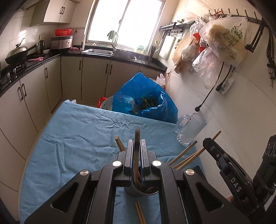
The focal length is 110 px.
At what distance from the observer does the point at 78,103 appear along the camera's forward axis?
1.467m

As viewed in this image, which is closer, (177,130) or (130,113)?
(177,130)

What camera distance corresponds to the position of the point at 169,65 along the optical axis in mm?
1196

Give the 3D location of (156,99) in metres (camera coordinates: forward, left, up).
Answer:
(0.759, -0.143, 0.118)

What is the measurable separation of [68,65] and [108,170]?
5.056 ft

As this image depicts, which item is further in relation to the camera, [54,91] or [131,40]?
[131,40]

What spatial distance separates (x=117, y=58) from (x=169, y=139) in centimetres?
111.7

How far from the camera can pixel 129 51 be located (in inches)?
60.46

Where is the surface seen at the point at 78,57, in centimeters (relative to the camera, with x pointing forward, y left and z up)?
(104.8, 74.8, 73.6)

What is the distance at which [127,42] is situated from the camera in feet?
4.997

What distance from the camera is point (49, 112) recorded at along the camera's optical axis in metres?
1.059

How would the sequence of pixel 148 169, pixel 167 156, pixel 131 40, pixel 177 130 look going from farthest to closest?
pixel 131 40 > pixel 177 130 > pixel 167 156 > pixel 148 169

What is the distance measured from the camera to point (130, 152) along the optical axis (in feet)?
0.314

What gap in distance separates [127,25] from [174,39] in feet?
2.883

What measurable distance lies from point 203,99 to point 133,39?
1.569 m

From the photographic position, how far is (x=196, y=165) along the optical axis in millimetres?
391

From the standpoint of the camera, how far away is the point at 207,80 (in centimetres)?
51.2

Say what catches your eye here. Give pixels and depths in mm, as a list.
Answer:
- table (77, 138): 340 mm
- big blue plastic bag (146, 101): 793 mm
- metal cup (138, 192): 191 mm
- single chopstick (137, 138): 116 mm
